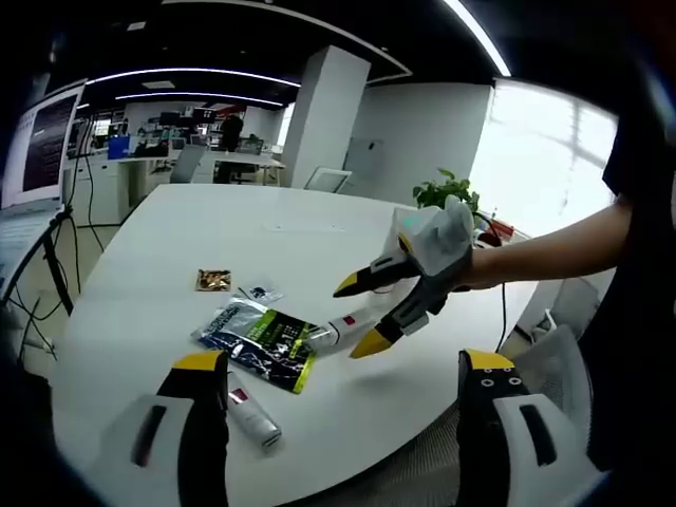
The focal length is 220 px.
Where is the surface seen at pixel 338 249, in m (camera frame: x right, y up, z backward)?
(-0.013, 0.008, -0.610)

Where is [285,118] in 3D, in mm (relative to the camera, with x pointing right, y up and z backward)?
(-1612, 3750, -5316)

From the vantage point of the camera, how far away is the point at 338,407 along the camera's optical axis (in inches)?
8.39

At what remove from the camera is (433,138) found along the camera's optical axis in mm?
2570

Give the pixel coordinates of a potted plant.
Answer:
(445,193)

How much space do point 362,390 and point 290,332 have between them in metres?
0.130

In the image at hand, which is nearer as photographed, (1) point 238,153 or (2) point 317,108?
(2) point 317,108

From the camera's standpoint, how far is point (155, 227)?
44.1cm

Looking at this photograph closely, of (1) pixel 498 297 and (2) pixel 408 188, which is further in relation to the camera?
(2) pixel 408 188

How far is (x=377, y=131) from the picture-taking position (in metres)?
3.314

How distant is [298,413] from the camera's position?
0.637 ft

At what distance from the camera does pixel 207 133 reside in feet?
12.397

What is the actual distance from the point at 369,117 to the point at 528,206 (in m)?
2.970

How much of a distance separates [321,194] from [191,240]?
2.825 feet

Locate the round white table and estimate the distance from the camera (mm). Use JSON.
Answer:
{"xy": [317, 227], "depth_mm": 721}

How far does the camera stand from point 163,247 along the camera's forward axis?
0.381 meters

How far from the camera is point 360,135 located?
11.854 feet

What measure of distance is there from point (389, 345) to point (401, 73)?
395.6 centimetres

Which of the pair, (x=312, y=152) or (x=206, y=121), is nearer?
(x=312, y=152)
